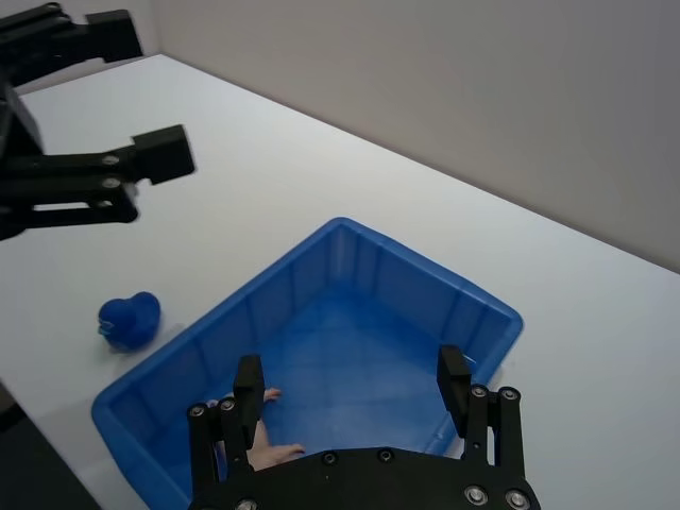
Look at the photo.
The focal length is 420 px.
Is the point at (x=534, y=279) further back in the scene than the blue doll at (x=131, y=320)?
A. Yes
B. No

A

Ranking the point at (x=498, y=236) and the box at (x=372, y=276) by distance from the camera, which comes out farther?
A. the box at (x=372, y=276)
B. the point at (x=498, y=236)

B

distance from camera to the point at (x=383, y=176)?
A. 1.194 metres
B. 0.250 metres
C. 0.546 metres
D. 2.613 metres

C

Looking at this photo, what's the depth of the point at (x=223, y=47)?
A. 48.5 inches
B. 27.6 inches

B

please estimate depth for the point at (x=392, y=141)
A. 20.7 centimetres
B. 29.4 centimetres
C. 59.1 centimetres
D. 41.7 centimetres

C

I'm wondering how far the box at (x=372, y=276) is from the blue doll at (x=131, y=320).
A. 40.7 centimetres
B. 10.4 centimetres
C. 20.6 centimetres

C

